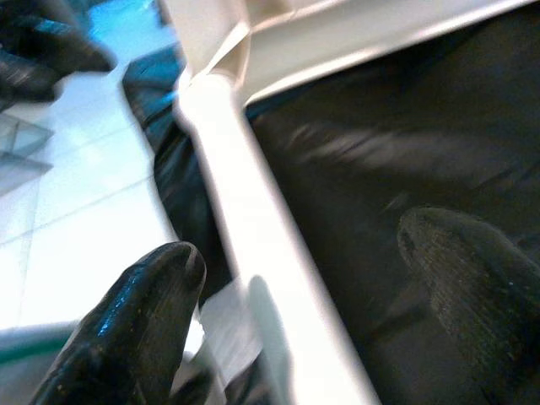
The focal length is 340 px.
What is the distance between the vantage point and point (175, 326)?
8.1 cm

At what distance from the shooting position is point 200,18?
0.745ft

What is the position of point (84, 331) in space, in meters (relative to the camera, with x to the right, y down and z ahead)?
(-0.034, 0.024, 0.062)

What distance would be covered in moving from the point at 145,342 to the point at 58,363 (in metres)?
0.015

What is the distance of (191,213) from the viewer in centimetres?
25.8

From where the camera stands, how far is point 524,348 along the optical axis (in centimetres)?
6.0

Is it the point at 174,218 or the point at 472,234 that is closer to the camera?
the point at 472,234

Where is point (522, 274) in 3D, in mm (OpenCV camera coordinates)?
(47, 14, 63)

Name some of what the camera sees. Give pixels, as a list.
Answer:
- leg (254, 245)

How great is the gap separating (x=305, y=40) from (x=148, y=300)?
0.735 ft

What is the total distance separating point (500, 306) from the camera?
2.50 inches

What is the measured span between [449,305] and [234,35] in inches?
8.43

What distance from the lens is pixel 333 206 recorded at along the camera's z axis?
0.241 meters

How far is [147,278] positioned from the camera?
0.245ft

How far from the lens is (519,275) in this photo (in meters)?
0.063

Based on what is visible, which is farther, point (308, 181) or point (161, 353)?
point (308, 181)

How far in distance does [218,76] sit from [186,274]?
199mm

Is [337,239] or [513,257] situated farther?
[337,239]
